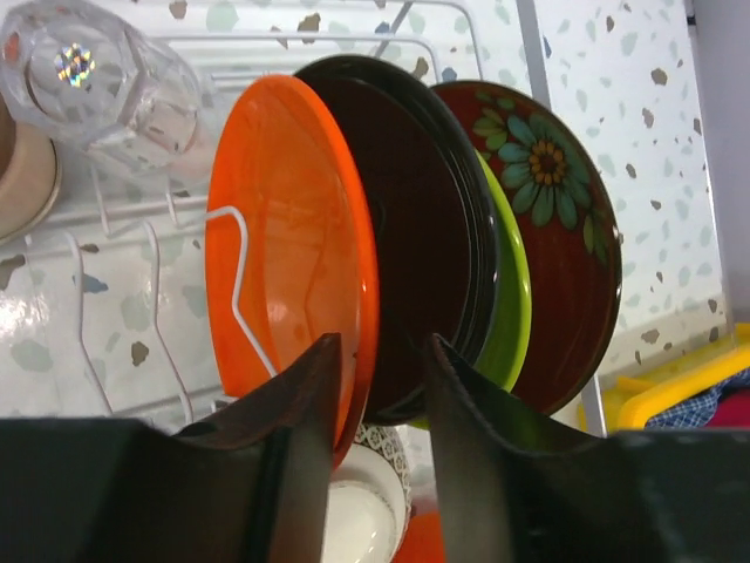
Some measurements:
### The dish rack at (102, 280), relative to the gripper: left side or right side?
left

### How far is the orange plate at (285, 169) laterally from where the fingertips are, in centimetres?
3.8 centimetres left

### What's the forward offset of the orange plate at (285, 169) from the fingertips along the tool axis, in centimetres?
7.1 centimetres

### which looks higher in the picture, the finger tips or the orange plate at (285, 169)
the orange plate at (285, 169)

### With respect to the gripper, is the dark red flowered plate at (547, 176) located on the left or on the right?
right

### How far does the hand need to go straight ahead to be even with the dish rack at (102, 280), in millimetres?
70 millimetres

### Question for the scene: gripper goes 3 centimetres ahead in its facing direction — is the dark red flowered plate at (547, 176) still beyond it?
yes

